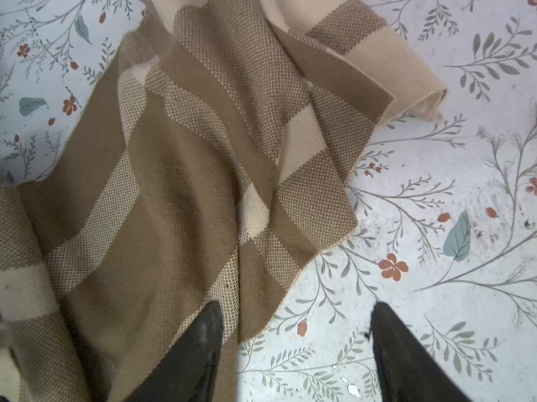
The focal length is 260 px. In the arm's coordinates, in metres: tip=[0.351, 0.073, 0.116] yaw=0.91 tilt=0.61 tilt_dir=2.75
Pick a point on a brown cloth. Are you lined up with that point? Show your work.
Brown cloth: at (188, 205)
Where the gripper would land if it went straight down: (324, 260)
Offset right in the picture ≈ -0.100 m
Offset up in the picture ≈ 0.037 m
Picture right, in the arm's axes = (cos(yaw), sin(yaw)) = (cos(0.91), sin(0.91)) = (0.614, 0.790)
Picture up, in the arm's axes = (-sin(yaw), cos(yaw)) = (-0.790, 0.614)
Move = offset right * picture right + offset up * picture up = -0.100 * (0.614, 0.790) + 0.037 * (-0.790, 0.614) = (-0.091, -0.056) m
Goal = tip + move = (0.351, 0.073) + (-0.091, -0.056) = (0.260, 0.017) m
Distance to move = sqrt((-0.091)^2 + (-0.056)^2) = 0.107 m
Lined up (within 0.02 m)? 0.107 >= 0.02, so no
